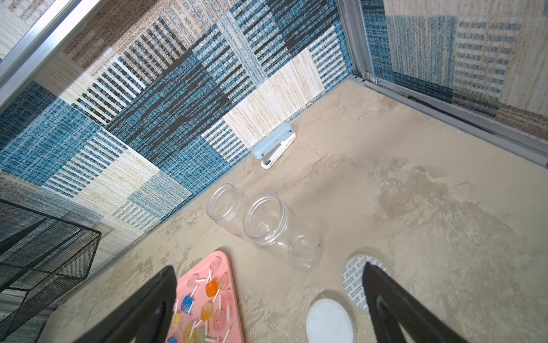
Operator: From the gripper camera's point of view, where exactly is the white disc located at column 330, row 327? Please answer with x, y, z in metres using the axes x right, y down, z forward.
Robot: (0.067, 0.166, 0.216)
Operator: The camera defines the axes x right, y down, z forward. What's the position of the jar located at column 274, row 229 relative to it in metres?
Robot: (0.004, 0.057, 0.199)
